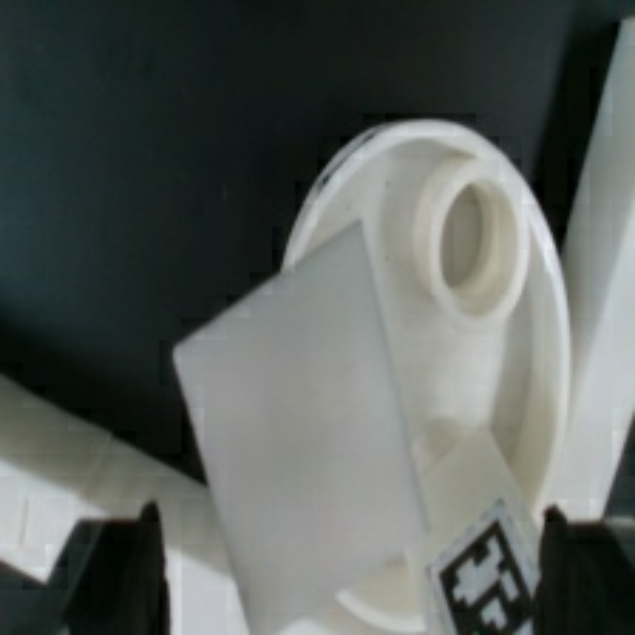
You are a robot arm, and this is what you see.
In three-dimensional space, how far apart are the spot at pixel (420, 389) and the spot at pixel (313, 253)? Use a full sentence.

The spot at pixel (420, 389) and the spot at pixel (313, 253) are 0.107 meters apart.

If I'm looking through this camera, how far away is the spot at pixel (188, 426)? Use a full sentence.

From the look of it, the spot at pixel (188, 426) is 0.178 meters from the camera.

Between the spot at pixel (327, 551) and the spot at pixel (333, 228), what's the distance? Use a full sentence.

A string stretched from the spot at pixel (327, 551) to the spot at pixel (333, 228) would measure 0.090 meters.

